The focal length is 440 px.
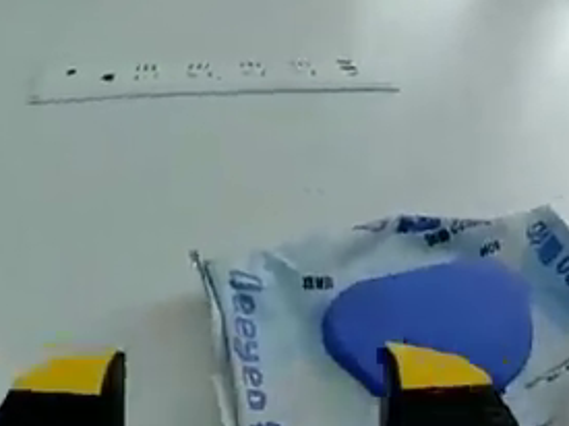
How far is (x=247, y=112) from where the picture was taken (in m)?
0.30

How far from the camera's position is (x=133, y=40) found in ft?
1.14

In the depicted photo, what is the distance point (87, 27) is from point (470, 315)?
0.39 meters

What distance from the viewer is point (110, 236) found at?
20.8 centimetres

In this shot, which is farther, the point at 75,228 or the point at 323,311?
the point at 75,228

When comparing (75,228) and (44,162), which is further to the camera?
(44,162)

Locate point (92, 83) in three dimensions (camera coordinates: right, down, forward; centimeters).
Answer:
(-14.4, -9.5, 29.5)

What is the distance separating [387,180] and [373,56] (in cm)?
17.0

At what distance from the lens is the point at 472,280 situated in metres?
0.20

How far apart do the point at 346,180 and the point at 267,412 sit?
0.15 metres

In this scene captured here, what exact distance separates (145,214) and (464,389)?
0.586 ft

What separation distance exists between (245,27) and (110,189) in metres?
0.24

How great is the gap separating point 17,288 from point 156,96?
172 millimetres

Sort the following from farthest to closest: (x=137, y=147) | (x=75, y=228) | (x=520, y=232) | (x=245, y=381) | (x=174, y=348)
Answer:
(x=137, y=147) → (x=520, y=232) → (x=75, y=228) → (x=174, y=348) → (x=245, y=381)

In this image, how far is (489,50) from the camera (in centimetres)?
45.3

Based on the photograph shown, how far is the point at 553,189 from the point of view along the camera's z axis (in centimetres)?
28.7

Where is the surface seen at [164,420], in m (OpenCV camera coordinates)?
(-0.045, 0.083, 0.153)

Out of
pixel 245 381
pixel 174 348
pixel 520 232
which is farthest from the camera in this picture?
pixel 520 232

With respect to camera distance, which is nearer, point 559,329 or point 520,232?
point 559,329

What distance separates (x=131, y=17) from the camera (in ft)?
1.25

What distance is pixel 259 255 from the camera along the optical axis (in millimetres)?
193

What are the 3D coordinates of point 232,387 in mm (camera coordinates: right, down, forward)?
(-18, 64, 150)

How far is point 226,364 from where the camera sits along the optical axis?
15.6cm
